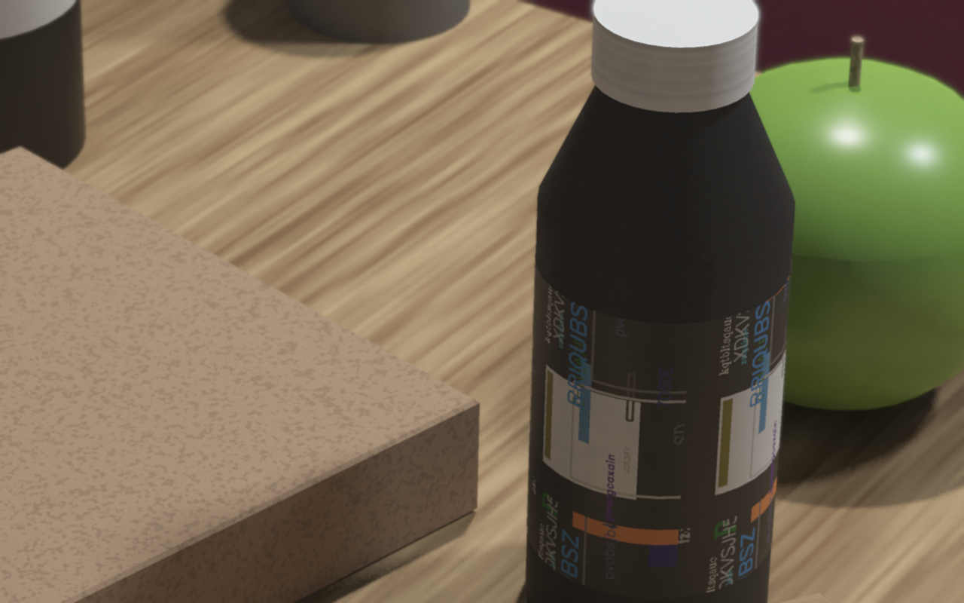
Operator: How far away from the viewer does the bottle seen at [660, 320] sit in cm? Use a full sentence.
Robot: The camera is separated from the bottle seen at [660, 320] by 68.3cm.
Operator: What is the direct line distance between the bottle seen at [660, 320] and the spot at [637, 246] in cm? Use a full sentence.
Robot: The Euclidean distance from the bottle seen at [660, 320] to the spot at [637, 246] measures 1.5cm.
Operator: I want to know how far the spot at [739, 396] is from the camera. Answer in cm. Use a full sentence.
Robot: The z-distance from the camera to the spot at [739, 396] is 69.7cm.
